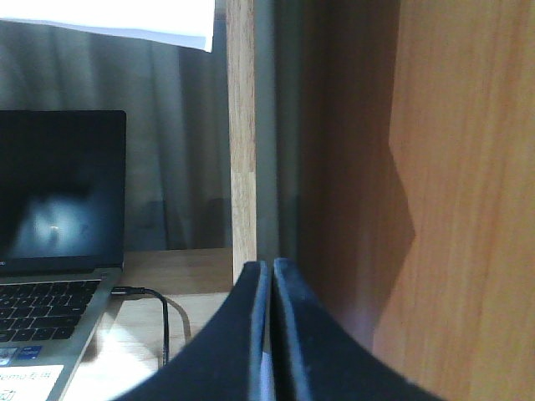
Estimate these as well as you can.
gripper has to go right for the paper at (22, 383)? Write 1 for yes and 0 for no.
0
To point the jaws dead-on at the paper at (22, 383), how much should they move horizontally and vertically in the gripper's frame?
Left 20.6 centimeters, then down 21.1 centimeters
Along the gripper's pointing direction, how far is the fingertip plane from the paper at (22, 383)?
About 16.8 centimeters
